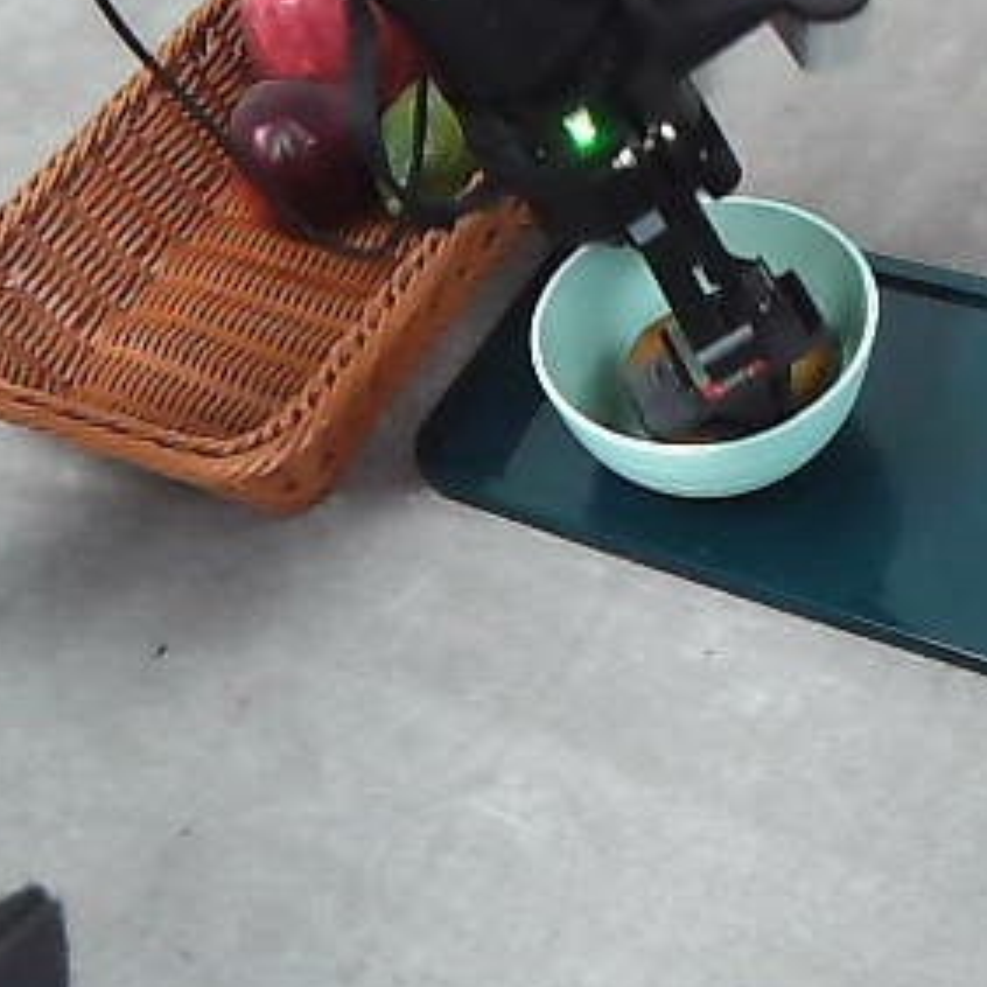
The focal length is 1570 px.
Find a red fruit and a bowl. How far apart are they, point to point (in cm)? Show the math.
Red fruit: at (292, 124), depth ≈ 62.9 cm
Bowl: at (603, 295), depth ≈ 56.5 cm
Offset across the image ≈ 14.8 cm
Depth offset = 62.9 - 56.5 = 6.4 cm
Straight-line distance = √(offset across the image² + depth offset²) = √(14.8² + 6.4²) = 16.1 cm
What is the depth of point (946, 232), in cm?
62.7
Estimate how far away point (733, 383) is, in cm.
51.0
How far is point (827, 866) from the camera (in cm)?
47.2
